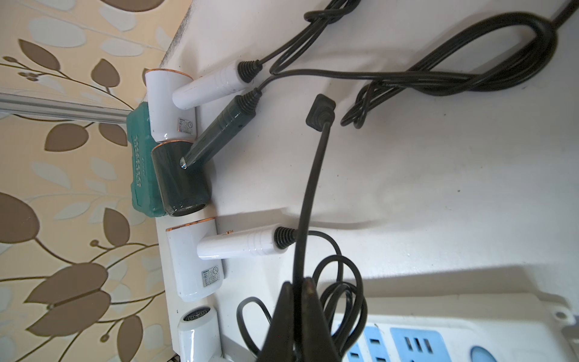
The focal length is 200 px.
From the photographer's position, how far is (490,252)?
0.431ft

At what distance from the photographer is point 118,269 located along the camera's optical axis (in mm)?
569

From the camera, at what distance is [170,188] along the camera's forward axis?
330 mm

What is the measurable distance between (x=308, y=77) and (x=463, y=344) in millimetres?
228

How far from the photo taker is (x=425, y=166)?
0.151 m

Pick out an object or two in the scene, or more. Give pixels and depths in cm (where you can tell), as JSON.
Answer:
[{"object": "cord", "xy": [311, 194]}, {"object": "dark green dryer", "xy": [181, 179], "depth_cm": 33.4}]

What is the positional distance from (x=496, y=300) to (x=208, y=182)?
376 mm

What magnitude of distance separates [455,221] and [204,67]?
40.1cm

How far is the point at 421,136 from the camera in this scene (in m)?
0.151

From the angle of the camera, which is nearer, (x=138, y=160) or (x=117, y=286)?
(x=138, y=160)

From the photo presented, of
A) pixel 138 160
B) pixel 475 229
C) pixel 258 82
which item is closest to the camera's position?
pixel 475 229

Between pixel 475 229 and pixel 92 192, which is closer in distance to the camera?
pixel 475 229

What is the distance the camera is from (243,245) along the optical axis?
25.1cm

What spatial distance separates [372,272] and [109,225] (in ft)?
2.351

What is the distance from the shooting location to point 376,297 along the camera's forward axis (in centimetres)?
18.1

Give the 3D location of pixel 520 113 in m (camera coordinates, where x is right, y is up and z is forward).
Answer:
(0.133, 0.035, 0.119)

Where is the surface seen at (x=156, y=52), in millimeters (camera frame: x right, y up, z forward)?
(-316, 267, 466)

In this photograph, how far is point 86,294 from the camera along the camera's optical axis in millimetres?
514
